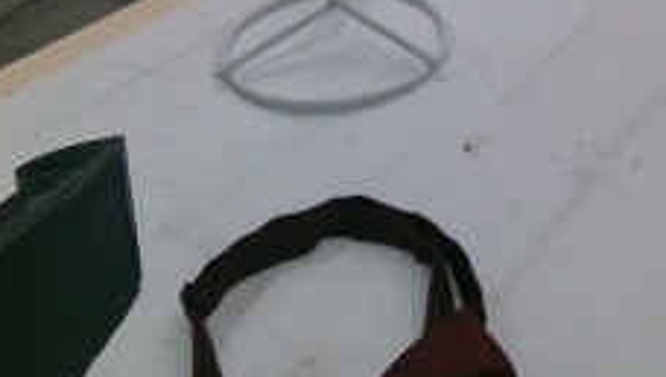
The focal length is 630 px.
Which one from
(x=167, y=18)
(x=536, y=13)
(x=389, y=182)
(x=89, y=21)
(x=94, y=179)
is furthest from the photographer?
(x=89, y=21)

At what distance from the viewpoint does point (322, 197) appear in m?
0.281

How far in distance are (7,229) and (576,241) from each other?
0.729ft

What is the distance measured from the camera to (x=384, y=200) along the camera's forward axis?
0.906ft

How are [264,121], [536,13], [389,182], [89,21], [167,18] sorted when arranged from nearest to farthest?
[389,182] → [264,121] → [536,13] → [167,18] → [89,21]

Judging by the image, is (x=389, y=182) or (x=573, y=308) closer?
(x=573, y=308)

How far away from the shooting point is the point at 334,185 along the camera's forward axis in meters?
0.286

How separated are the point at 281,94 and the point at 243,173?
0.064 m

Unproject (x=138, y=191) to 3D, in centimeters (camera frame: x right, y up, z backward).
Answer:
(-8.9, -0.1, -29.8)

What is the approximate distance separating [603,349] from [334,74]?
204mm

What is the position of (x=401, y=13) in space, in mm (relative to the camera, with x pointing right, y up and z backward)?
(44, 112, -395)

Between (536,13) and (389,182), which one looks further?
(536,13)

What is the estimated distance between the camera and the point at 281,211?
27.7cm

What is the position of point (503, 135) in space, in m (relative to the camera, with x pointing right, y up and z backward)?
(0.082, 0.025, -0.297)

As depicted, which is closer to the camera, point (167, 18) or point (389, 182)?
point (389, 182)

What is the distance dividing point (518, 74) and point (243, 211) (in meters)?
0.165

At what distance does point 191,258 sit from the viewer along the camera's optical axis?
26.4cm

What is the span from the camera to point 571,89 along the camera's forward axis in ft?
1.042

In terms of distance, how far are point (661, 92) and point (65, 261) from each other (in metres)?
0.311

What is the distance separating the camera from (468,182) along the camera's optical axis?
27.7 centimetres

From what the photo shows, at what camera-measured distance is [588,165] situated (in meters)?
0.276

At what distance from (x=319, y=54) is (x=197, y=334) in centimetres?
19.7

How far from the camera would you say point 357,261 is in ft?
0.832
